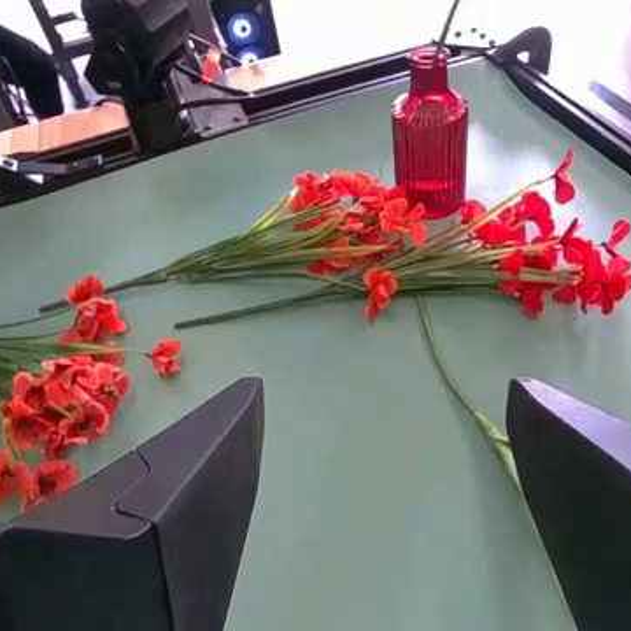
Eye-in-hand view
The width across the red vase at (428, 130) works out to 6 centimetres.
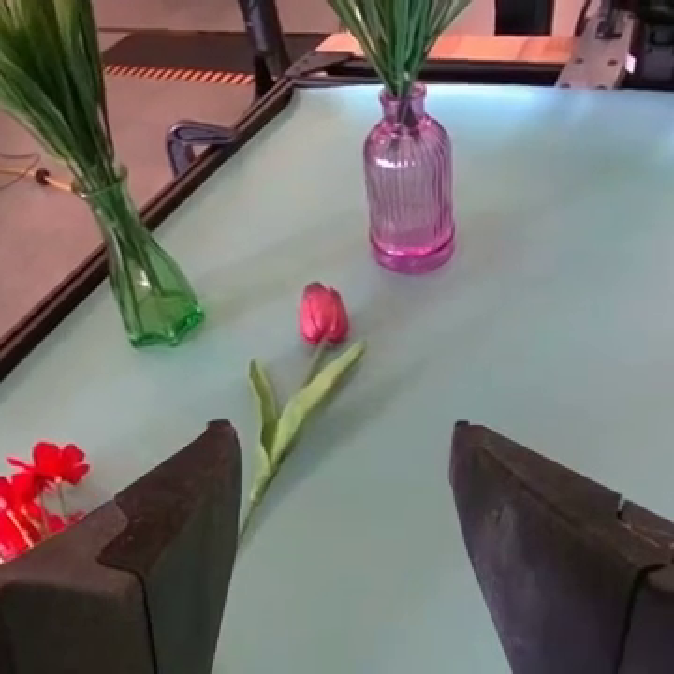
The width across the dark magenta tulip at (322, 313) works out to 3 centimetres.
